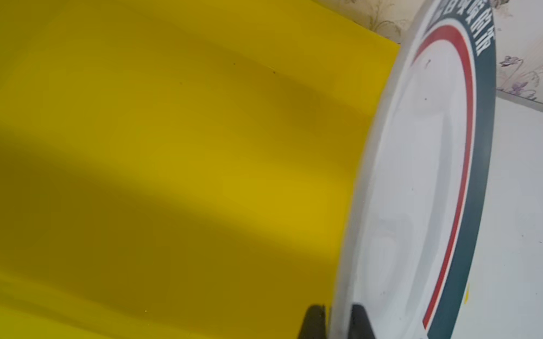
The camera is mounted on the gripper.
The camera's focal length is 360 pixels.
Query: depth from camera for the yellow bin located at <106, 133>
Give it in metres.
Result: Looks like 0.314 metres.
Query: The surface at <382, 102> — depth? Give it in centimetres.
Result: Its depth is about 8.0 centimetres.
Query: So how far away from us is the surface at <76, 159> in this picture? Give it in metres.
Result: Looks like 0.307 metres.
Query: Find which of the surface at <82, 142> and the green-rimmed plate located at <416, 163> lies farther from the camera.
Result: The surface at <82, 142>, by depth.
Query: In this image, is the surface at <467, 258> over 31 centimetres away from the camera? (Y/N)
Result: N
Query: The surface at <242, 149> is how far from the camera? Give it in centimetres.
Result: Somewhere near 32.7 centimetres.
